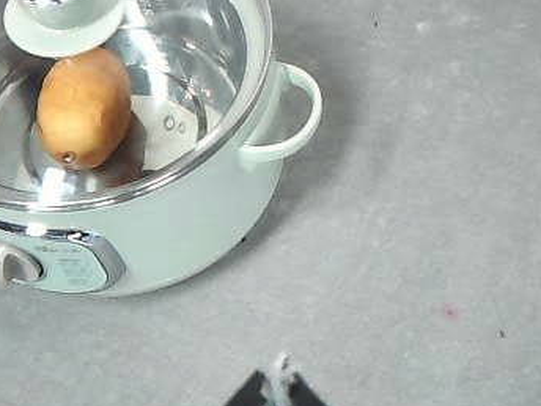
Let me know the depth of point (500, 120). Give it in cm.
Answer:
57 cm.
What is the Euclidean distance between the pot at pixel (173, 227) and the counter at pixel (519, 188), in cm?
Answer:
27 cm.
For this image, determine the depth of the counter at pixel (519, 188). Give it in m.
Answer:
0.54 m.
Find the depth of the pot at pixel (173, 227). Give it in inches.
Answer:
17 in.
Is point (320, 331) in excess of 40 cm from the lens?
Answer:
Yes.
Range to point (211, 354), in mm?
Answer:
483 mm.
